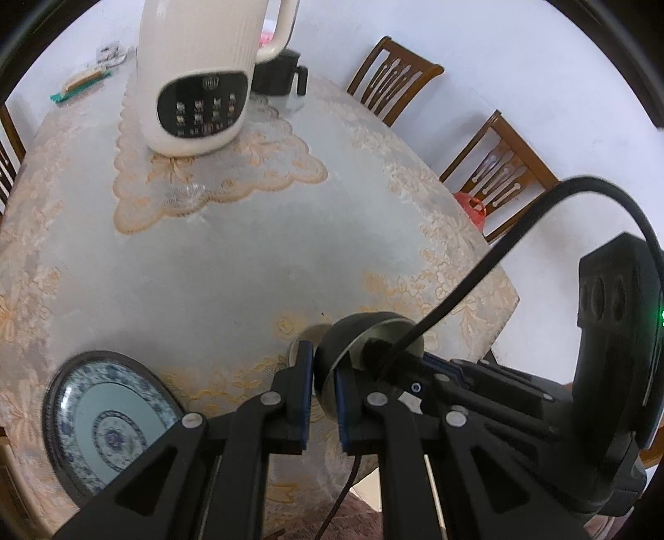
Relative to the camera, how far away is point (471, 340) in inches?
11.80

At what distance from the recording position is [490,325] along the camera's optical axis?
1.074 ft

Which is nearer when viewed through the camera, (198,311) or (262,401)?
(262,401)

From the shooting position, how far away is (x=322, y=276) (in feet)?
0.88

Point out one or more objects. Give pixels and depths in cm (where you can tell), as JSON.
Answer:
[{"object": "black bowl", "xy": [347, 338], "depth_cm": 10.7}, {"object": "red bag", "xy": [471, 205], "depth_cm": 70.3}, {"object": "small bowl", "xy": [307, 334]}, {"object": "blue-and-white patterned plate", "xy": [108, 420]}, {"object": "black mug", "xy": [282, 72], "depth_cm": 37.8}, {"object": "tall white electric jug", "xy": [203, 74]}]

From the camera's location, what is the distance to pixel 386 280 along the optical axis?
0.29 metres

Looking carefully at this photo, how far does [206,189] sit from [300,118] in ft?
0.85

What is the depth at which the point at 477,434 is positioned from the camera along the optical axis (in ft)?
0.18

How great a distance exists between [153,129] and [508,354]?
1505 mm

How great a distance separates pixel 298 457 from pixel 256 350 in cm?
10.3

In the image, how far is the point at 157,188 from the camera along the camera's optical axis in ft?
0.82

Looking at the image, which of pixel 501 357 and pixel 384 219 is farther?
pixel 501 357

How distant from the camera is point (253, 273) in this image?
245mm

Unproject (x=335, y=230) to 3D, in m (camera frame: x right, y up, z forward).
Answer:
(0.017, 0.065, 0.302)

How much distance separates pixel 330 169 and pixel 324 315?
228 millimetres

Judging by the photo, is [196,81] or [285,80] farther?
[285,80]

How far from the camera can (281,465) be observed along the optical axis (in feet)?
0.57

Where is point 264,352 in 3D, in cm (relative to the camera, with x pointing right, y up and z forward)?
(-5.0, -6.1, 21.6)
